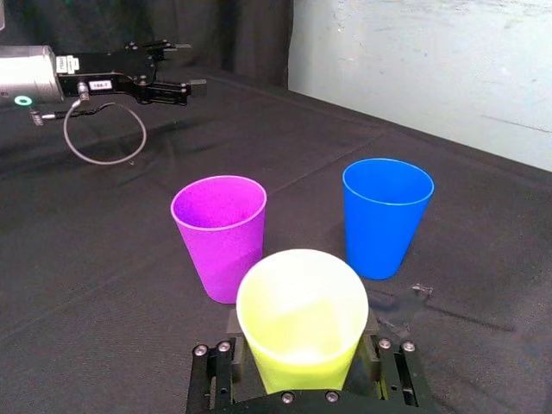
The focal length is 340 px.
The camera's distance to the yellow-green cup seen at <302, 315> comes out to 18.4cm.
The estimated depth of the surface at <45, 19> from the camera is 65.7cm.
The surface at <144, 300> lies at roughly 26.4cm from the camera.
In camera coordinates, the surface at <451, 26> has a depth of 64.9cm.
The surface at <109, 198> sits 38.1cm from the camera.
